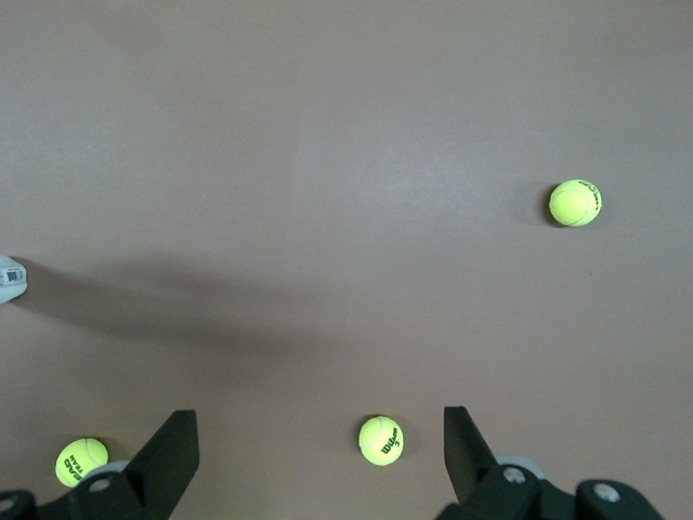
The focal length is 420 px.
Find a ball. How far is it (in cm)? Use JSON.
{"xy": [576, 199], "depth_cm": 57.8}
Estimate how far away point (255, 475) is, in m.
0.68
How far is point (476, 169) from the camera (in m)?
0.63
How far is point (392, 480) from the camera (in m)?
0.68
